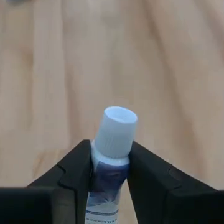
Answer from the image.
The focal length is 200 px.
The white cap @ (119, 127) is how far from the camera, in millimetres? Approx. 85 millimetres
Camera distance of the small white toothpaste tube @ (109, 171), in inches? Approx. 3.4 inches
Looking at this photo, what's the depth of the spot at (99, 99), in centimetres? Approx. 25.3 centimetres
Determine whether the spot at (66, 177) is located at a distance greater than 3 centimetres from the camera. Yep
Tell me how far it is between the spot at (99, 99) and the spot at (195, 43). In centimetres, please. Approx. 15.2 centimetres
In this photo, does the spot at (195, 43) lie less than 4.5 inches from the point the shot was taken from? Nope
